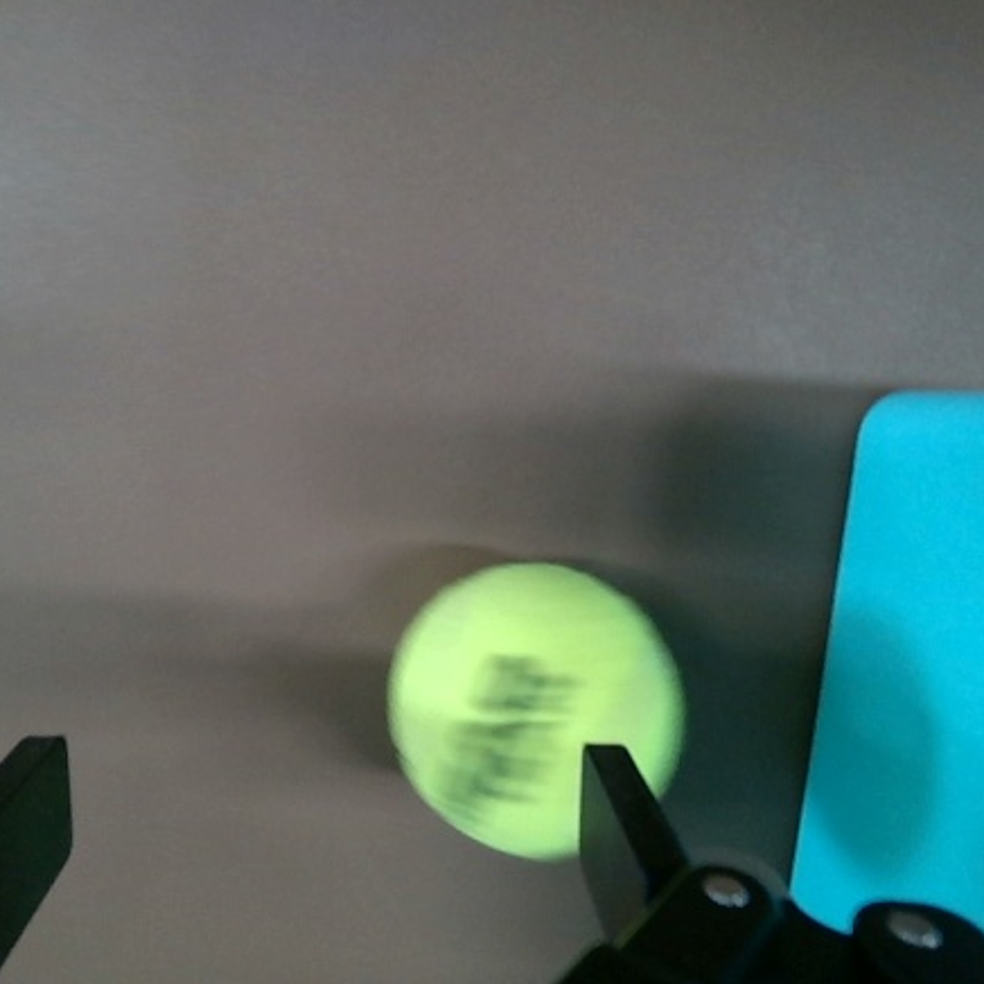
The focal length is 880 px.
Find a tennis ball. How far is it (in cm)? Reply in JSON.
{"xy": [531, 662], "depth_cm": 20.5}
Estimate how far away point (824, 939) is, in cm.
10.2
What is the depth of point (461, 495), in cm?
24.4
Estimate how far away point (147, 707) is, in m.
0.245
